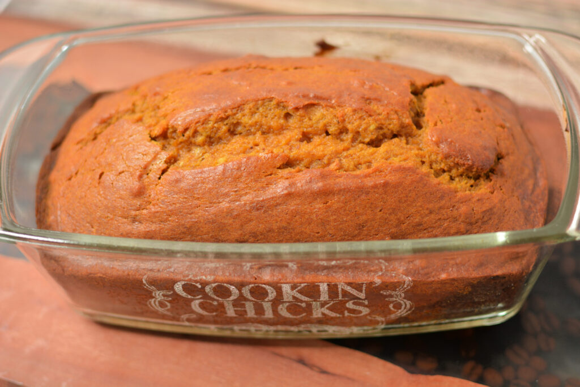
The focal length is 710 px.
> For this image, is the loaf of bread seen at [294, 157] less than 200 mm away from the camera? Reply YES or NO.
NO
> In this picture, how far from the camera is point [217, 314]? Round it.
32 cm
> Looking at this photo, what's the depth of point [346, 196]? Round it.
30 cm
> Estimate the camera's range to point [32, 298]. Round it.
35 cm
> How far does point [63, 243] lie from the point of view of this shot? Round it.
29 cm
